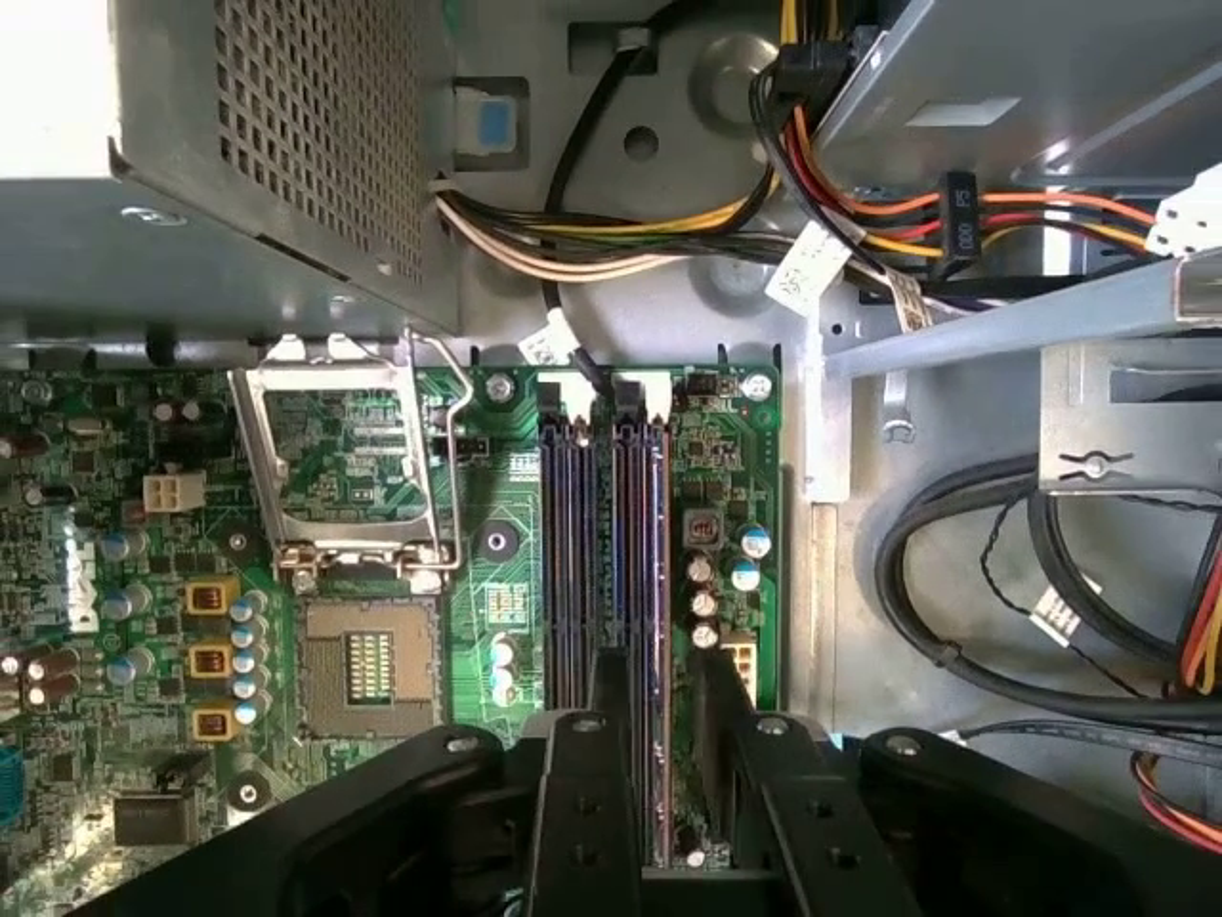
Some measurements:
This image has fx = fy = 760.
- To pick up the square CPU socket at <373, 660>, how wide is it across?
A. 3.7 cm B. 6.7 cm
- A
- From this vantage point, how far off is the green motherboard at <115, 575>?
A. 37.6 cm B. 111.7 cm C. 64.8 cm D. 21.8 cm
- D
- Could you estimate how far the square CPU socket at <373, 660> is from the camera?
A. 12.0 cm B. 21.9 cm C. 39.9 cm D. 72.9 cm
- B
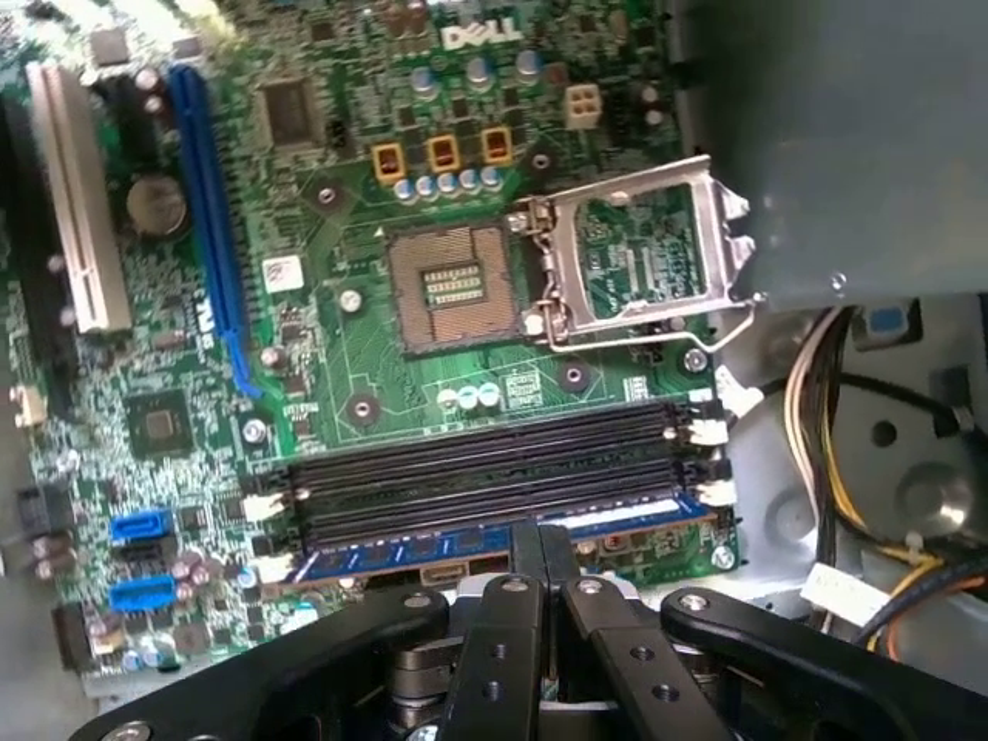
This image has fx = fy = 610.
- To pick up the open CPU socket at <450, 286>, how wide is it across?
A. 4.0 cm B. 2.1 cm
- A
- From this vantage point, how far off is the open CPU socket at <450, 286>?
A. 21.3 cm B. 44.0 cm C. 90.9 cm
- A
